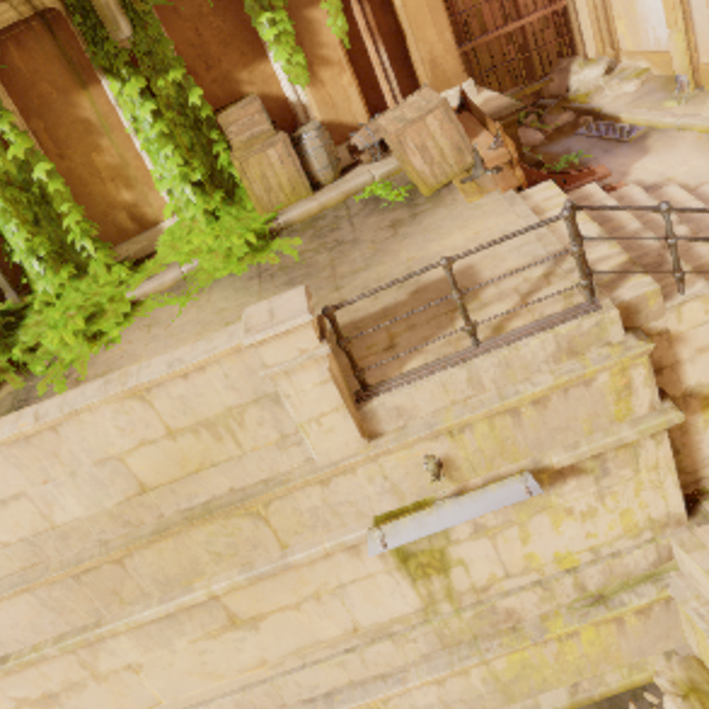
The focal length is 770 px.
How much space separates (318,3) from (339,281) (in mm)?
4139

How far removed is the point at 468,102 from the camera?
34.4 ft

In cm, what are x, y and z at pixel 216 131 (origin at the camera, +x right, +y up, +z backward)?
(-196, 317, -1060)

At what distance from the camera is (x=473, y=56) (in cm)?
1300

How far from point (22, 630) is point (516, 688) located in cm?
527

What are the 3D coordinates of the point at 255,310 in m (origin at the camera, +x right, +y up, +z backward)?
(-0.86, 0.40, -6.65)

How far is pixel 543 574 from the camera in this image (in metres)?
8.43

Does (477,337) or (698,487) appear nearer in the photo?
(477,337)

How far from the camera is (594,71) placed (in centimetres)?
1290

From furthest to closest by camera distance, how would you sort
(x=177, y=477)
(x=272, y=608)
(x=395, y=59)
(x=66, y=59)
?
1. (x=395, y=59)
2. (x=66, y=59)
3. (x=272, y=608)
4. (x=177, y=477)

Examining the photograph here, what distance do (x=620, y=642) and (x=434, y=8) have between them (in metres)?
8.41

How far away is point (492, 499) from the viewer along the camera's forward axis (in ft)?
23.8

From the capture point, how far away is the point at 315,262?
9597 millimetres

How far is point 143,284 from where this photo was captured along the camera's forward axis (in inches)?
417

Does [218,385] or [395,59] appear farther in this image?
[395,59]

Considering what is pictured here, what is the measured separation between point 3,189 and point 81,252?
53.1 inches

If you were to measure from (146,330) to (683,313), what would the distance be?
6265 mm

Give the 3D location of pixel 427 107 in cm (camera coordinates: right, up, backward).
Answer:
(90, 311, -942)

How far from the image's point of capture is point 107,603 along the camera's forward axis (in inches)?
308

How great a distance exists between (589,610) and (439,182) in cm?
523

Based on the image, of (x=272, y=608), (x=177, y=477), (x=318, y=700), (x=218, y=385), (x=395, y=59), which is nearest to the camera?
(x=218, y=385)

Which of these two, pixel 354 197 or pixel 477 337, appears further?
pixel 354 197

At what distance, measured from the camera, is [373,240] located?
9483 millimetres
